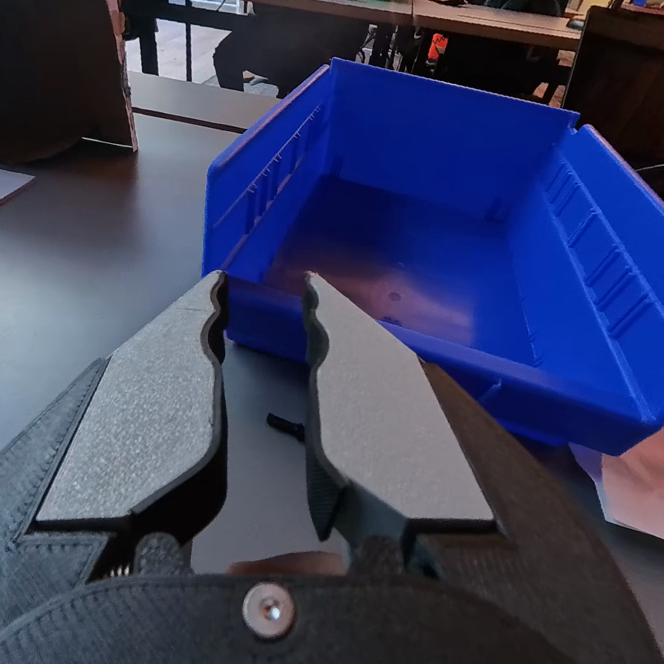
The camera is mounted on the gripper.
What depth would a depth sensor at the camera report for point (163, 448) in metres? -> Around 0.071 m.
Give me the depth of point (237, 469). Use metres. -> Around 0.190 m.
Point (405, 226) and point (163, 448): distance in metres? -> Around 0.353 m.
Tell me the distance from the viewpoint to point (581, 295). Use metres. -> Around 0.276 m.
I need to know which of point (47, 581) and point (405, 226) is farther from the camera. -> Point (405, 226).
What is the distance between point (47, 581) and point (626, 220), measured point to point in metres? -> Around 0.304 m.
